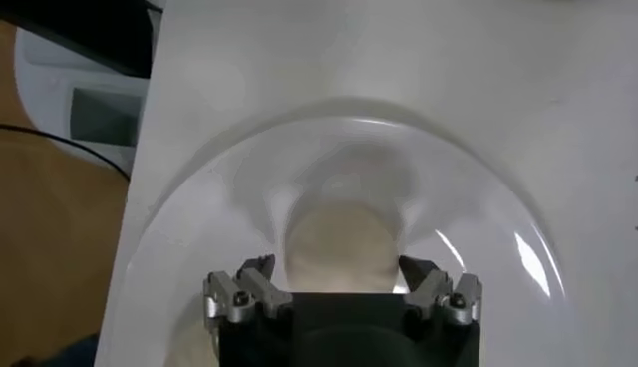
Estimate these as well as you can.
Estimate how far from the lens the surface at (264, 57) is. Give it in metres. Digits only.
0.267
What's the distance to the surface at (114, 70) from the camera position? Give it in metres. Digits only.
0.774
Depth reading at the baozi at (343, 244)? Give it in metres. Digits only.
0.244
